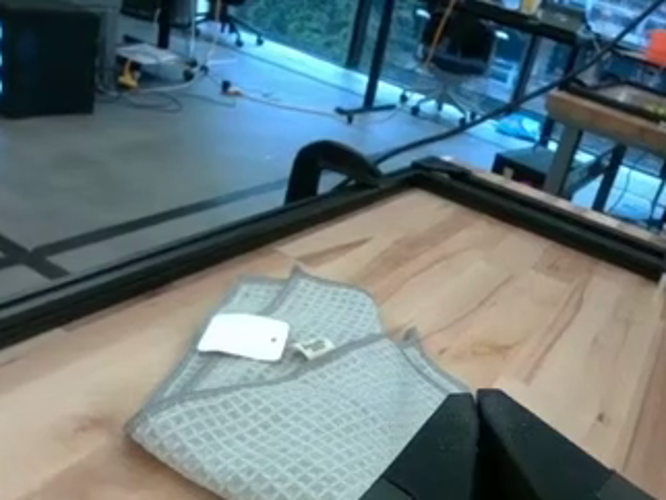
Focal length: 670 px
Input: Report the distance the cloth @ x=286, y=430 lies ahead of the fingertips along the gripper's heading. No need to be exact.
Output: roughly 19 cm
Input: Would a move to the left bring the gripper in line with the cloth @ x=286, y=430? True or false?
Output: true
